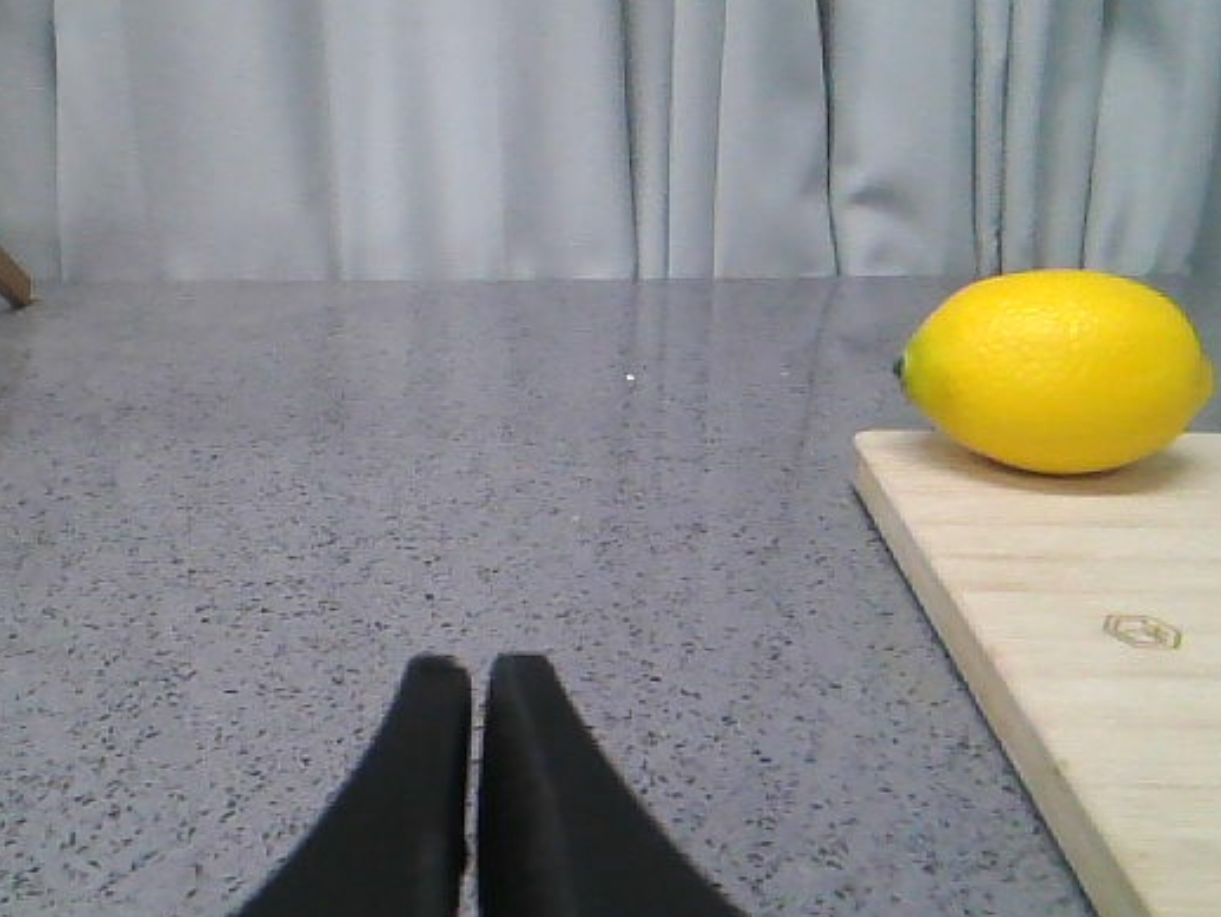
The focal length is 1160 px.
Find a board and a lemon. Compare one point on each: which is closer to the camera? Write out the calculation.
Board: at (1092, 668), depth ≈ 26.9 cm
Lemon: at (1057, 371), depth ≈ 34.4 cm
Comparison: 26.9 < 34.4
Closer to the camera: board
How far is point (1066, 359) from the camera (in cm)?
34.4
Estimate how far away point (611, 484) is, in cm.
42.5
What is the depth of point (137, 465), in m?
0.454
